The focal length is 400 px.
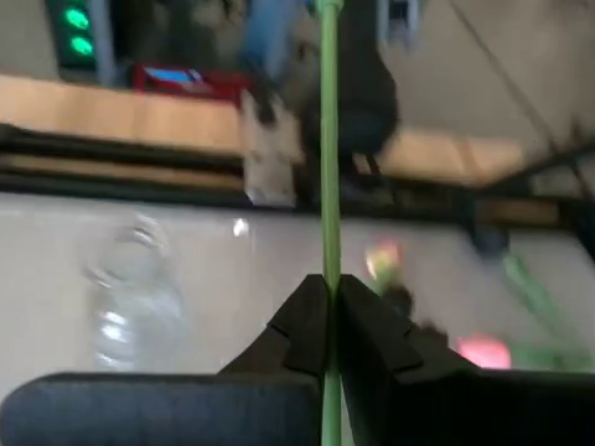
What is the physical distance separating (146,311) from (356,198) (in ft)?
0.817

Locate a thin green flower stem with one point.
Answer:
[327,148]

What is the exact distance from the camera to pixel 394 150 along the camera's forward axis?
1.824 feet

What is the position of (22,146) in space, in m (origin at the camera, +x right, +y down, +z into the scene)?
(-0.278, -0.077, 0.401)

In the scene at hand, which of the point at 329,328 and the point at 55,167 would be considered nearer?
the point at 329,328

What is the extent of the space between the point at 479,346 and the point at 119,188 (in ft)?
1.242

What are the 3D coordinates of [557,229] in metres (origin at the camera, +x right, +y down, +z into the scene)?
(0.337, 0.009, 0.519)

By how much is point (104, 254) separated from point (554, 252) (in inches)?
20.32

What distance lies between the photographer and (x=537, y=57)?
318.5 cm

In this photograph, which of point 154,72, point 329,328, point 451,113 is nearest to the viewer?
point 329,328

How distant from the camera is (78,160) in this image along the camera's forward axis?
16.26 inches

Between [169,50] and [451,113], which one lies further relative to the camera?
[451,113]

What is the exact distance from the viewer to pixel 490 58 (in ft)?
9.755

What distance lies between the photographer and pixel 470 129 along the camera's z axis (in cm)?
230.0

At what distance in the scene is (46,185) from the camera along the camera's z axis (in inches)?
14.99

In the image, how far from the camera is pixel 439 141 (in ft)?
1.952

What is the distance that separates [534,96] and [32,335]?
3208 millimetres

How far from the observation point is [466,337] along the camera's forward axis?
39.1cm
